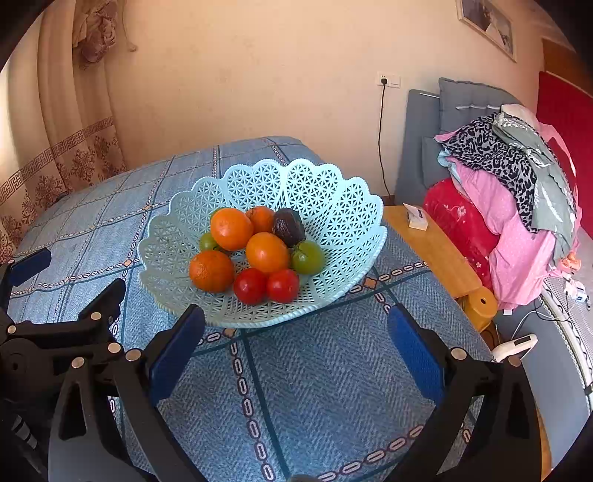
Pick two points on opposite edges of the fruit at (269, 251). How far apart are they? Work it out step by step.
Physical size ~ 3.5 cm
Edges: (247, 259), (286, 246)
Size in pixels = sqrt((286 - 247)**2 + (259 - 246)**2) = 41 px
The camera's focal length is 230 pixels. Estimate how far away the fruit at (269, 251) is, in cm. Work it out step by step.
Distance from the camera = focal length * physical size / size in pixels = 230 * 3.5 / 41 = 19.6 cm
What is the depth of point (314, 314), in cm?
17.2
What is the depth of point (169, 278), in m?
0.171
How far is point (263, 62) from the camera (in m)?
0.861
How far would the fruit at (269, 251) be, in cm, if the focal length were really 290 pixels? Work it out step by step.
Distance from the camera = focal length * physical size / size in pixels = 290 * 3.5 / 41 = 24.8 cm
